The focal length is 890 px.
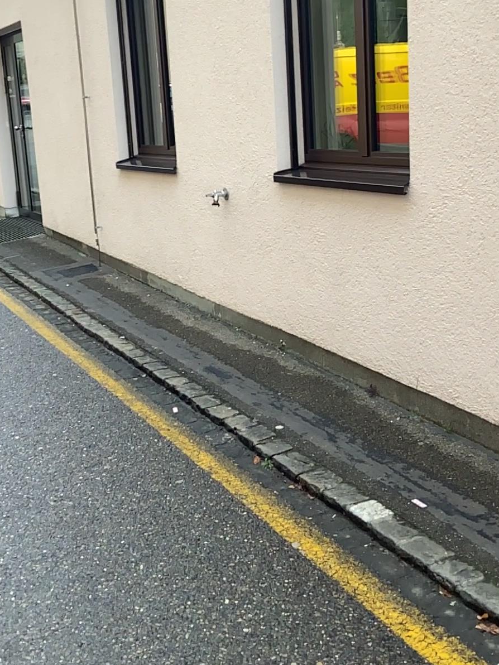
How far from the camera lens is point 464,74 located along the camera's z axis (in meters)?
3.40

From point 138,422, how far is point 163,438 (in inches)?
9.8

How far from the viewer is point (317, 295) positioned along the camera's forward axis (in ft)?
15.4

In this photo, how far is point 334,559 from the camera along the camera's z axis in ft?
9.96

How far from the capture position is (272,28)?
4592mm

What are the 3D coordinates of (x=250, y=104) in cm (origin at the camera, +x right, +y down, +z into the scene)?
(1, -126, 484)

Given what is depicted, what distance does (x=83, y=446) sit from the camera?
4.00m

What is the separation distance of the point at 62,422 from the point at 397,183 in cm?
193

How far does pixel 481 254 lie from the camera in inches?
139

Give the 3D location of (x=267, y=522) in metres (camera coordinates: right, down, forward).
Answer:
(0.07, 0.69, 3.31)

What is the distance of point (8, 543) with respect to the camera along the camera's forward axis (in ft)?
10.5

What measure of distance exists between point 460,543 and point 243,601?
2.55ft

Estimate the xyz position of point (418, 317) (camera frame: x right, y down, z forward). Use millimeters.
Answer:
(756, -69, 3983)

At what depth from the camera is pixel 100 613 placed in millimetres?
2770

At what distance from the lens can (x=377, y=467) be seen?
3.66 m
